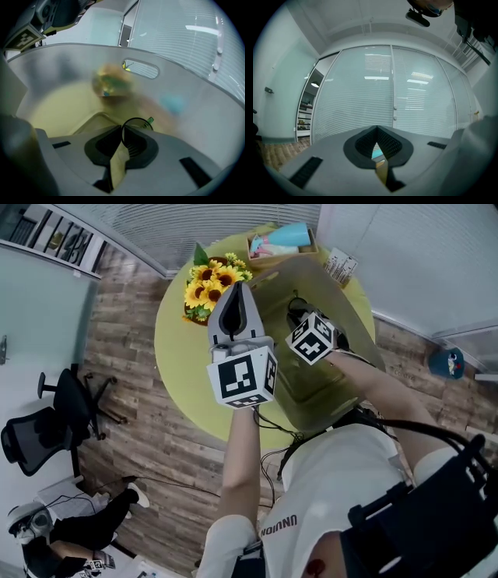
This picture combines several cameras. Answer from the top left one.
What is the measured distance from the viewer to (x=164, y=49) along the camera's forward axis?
334 mm

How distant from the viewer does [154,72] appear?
492 mm

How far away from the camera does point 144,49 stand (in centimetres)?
50.5

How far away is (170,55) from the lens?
0.313 m
